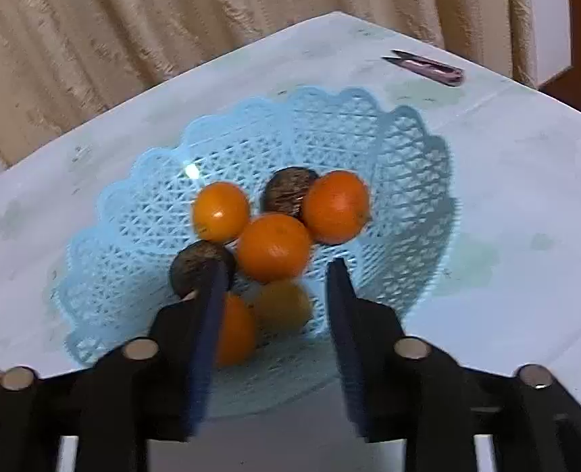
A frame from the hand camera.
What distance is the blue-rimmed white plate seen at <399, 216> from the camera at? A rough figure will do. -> not in view
how much further is the yellowish fruit seen at <284, 304> than point <396, 448> from the cam
A rough figure will do. -> 0.04 m
How much distance separates the camera from point <20, 258>? A rough figure will do. -> 0.34 m
